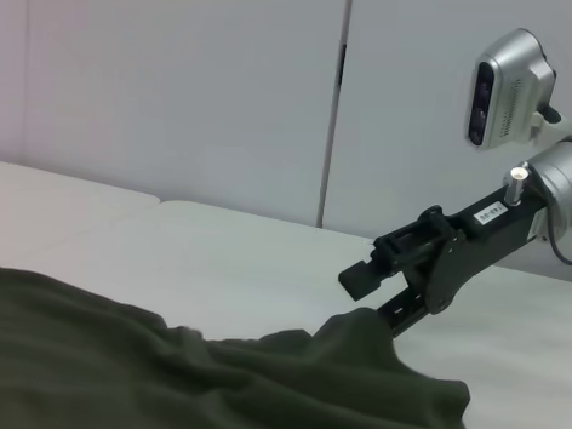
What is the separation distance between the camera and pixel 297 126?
82.3 centimetres

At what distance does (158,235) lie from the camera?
731mm

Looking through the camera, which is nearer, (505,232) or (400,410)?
(400,410)

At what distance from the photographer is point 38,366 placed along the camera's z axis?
0.447m

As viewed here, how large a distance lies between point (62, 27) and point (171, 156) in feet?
0.650

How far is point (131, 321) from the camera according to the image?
0.493 metres

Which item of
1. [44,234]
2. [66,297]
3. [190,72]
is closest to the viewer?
[66,297]

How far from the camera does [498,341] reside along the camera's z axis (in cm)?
58.4

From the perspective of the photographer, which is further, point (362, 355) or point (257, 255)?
point (257, 255)

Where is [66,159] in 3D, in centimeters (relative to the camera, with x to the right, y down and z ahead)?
(-27.0, -6.8, 92.2)

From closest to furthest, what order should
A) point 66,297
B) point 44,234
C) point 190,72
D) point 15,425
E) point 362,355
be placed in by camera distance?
point 15,425 → point 362,355 → point 66,297 → point 44,234 → point 190,72

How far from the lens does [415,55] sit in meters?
0.766

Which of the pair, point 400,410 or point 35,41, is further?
point 35,41

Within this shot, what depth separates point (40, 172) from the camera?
2.980 feet

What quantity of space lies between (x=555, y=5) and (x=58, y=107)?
57.6 centimetres

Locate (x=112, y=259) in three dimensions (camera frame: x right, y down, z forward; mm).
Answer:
(-151, 40, 651)

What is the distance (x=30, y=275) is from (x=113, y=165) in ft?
1.172

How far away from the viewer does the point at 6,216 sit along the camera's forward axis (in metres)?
0.729

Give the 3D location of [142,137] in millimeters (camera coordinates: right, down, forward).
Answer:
(-170, -92, 884)

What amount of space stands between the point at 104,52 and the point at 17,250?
31.9 centimetres

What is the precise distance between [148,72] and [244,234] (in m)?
0.237

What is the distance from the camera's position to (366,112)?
0.795 metres

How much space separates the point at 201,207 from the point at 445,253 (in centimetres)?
42.8
